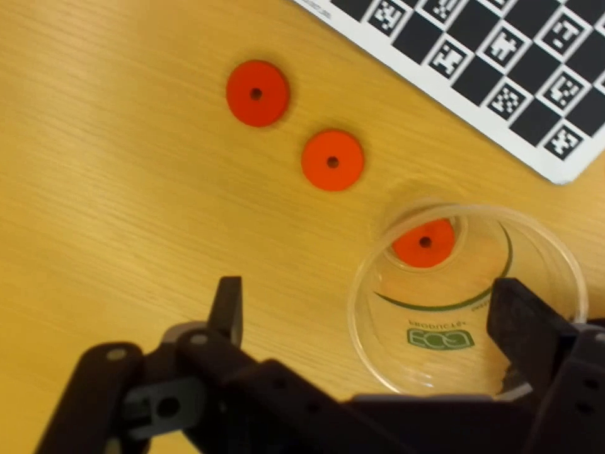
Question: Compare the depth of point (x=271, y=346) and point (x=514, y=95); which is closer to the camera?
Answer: Looks like point (x=514, y=95).

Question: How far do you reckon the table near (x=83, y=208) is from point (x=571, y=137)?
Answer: Roughly 30.5 centimeters.

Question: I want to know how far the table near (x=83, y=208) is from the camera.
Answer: Approximately 31.0 centimeters.

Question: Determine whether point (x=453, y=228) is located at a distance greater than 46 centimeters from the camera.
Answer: no

